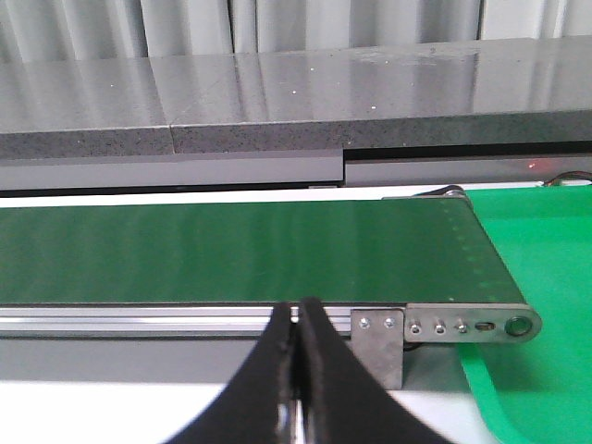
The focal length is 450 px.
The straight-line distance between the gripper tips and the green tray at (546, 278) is 0.372 m.
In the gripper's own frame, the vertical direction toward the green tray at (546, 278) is down.
